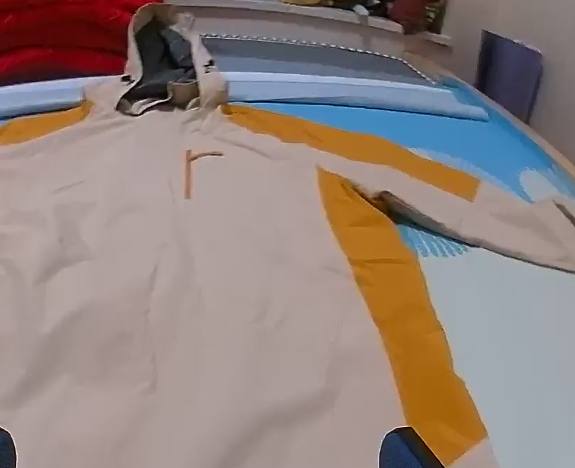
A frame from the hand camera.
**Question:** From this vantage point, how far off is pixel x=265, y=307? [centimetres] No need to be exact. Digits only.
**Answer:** 24

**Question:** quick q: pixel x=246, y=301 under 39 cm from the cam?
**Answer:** yep

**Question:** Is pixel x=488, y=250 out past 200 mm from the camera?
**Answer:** yep

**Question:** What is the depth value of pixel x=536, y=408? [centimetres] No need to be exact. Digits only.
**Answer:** 21

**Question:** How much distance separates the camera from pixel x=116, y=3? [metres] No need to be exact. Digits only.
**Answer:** 0.59

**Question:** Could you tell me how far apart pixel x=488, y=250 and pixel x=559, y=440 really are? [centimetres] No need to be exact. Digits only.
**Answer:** 17

